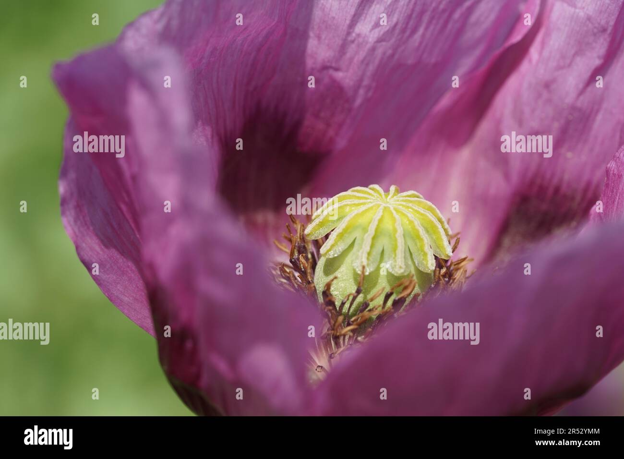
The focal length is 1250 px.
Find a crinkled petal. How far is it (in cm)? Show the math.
Position in the image: (211, 275)
Opposite edges: (136, 58), (261, 413)
Span in the image = √((261 − 136)² + (413 − 58)²) = 376 px
Real span ≈ 3.8 cm
Distance = focal length × real span ÷ span in the image = 1250 × 3.8 ÷ 376 = 12.6 cm
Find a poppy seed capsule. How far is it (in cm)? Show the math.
Position in the image: (378, 242)
Opposite edges: (320, 257), (447, 226)
Span in the image = √((447 − 320)² + (257 − 226)²) = 131 px
Real span ≈ 1.8 cm
Distance = focal length × real span ÷ span in the image = 1250 × 1.8 ÷ 131 = 17.2 cm
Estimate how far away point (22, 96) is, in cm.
21.5
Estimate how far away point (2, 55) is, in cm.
21.4
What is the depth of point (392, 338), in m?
0.126
